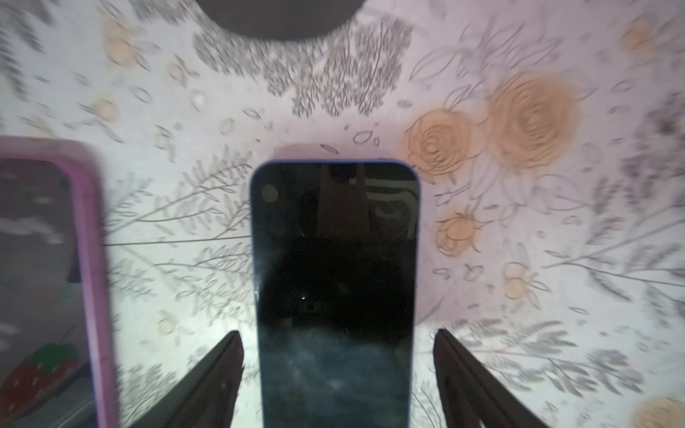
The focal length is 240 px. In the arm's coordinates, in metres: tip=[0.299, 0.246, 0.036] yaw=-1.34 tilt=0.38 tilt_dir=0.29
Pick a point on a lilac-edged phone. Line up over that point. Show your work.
Lilac-edged phone: at (55, 341)
Going straight down, the gripper lands at: (336, 327)
Gap right in the image ≈ -0.129 m
Gap up in the image ≈ -0.007 m
Image right, in the arm's axes = (cos(yaw), sin(yaw)) = (cos(-1.34), sin(-1.34)) = (0.229, -0.973)
Image up, in the arm's axes = (-sin(yaw), cos(yaw)) = (0.973, 0.229)
Move = gap right · image right + gap up · image up = -0.129 · (0.229, -0.973) + (-0.007) · (0.973, 0.229) = (-0.036, 0.124) m
Goal = tip + move = (0.299, 0.246) + (-0.036, 0.124) = (0.263, 0.370) m
Distance to move = √((-0.036)² + 0.124²) = 0.129 m
Already lined up (within 0.02 m)? 0.129 ≥ 0.02, so no
